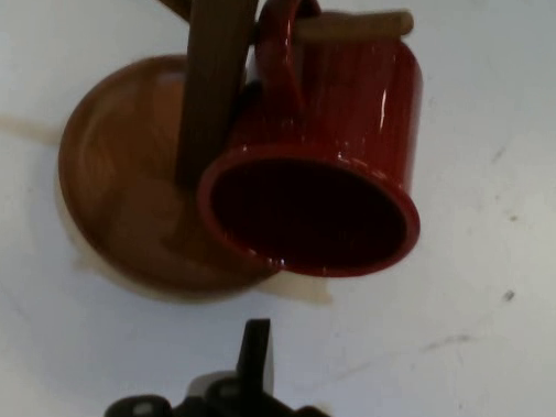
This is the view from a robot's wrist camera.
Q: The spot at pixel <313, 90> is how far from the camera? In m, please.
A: It's roughly 0.280 m from the lens.
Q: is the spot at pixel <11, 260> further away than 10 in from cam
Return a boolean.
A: True
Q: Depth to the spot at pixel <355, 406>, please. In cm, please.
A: 34.8 cm, roughly.
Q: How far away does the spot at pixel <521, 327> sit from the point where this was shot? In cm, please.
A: Roughly 38.4 cm.
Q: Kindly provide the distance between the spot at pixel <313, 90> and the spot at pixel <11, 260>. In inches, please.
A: Just about 7.3 in.
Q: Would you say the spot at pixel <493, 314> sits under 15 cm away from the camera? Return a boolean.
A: False
